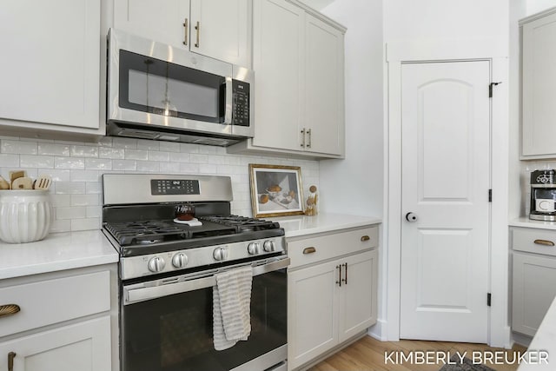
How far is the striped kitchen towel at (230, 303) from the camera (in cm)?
131.8
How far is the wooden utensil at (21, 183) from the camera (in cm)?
127.7
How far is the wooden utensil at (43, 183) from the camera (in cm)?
131.4
